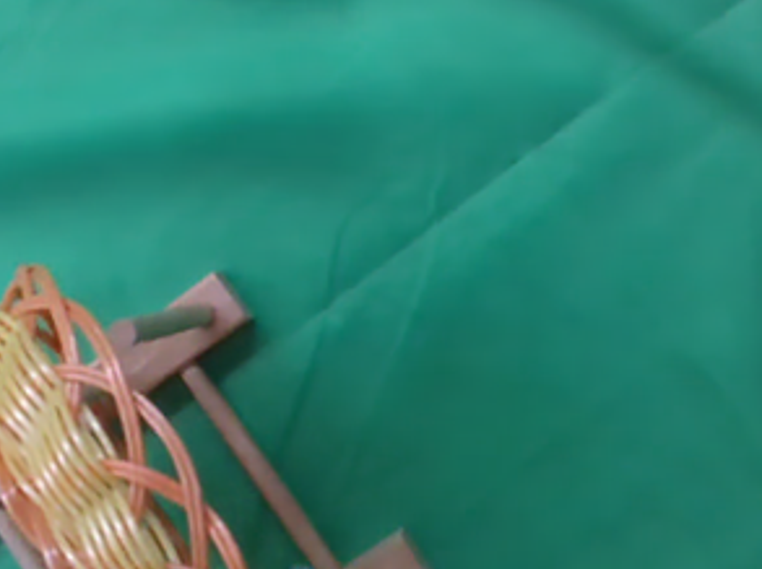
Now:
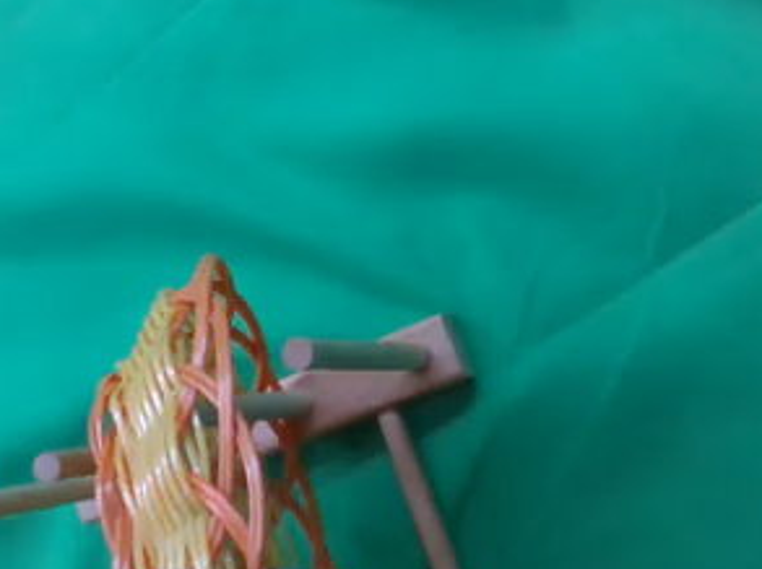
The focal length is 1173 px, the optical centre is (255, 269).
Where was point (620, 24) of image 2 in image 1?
[396, 11]
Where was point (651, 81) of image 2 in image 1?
[426, 61]
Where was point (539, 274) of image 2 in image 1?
[342, 234]
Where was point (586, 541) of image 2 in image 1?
[397, 461]
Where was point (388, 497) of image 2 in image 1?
[223, 443]
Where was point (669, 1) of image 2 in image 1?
out of view
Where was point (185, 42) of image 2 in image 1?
out of view
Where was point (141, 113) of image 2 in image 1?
out of view
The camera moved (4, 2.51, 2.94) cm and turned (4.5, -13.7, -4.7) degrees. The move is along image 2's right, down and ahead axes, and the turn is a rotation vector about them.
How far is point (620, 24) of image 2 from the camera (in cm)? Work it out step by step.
Match in image 1: (396, 11)
Lens distortion: small
Corrected for the turn = (396, 11) rotated by (-4.5, 13.7, 4.7) degrees = (709, 118)
Shift in y = 118 - 24 = 94 px
Pixels from centre = 118 - 269 = -151 px
Depth = (focal length * move down - pixels from centre * move ahead) / shift = (1173 * 2.51 - (-151) * 2.94) / 94 = (2944.23 - (-443.94)) / 94 = 3388.17 / 94 = 36.0 cm
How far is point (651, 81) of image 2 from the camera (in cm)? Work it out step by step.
Match in image 1: (426, 61)
Lens distortion: small
Corrected for the turn = (426, 61) rotated by (-4.5, 13.7, 4.7) degrees = (739, 172)
Shift in y = 172 - 81 = 91 px
Pixels from centre = 172 - 269 = -97 px
Depth = (focal length * move down - pixels from centre * move ahead) / shift = (1173 * 2.51 - (-97) * 2.94) / 91 = (2944.23 - (-285.18)) / 91 = 3229.41 / 91 = 35.5 cm
